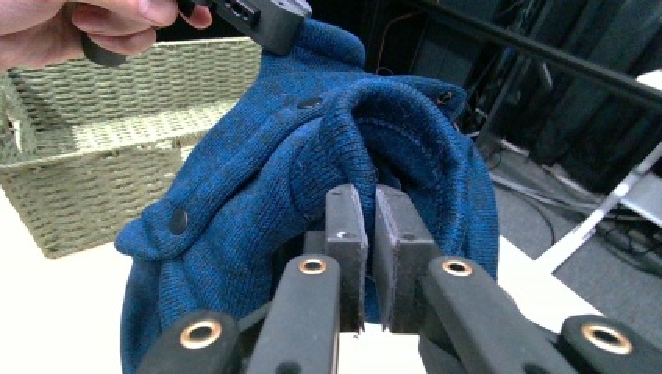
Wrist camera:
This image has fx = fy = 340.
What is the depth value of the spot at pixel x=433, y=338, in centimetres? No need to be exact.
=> Around 7 cm
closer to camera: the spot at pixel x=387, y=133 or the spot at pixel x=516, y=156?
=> The spot at pixel x=387, y=133
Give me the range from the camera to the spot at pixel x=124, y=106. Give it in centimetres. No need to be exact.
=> Around 55 cm
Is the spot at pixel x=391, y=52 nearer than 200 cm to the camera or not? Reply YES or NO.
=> YES
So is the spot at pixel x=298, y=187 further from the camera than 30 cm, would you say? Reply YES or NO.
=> NO
